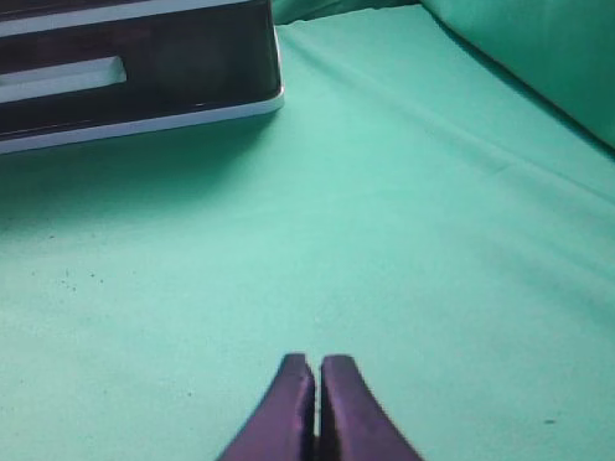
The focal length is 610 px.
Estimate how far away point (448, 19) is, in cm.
57.1
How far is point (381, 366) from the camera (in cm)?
28.9
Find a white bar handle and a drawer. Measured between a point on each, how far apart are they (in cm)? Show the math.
White bar handle: pixel (71, 77), depth ≈ 43.7 cm
Drawer: pixel (161, 71), depth ≈ 46.5 cm
Difference across the image ≈ 5.8 cm
Depth difference = 46.5 − 43.7 = 2.8 cm
Total distance = √(difference across the image² + depth difference²) = √(5.8² + 2.8²) = 6.4 cm
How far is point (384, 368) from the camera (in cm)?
28.7
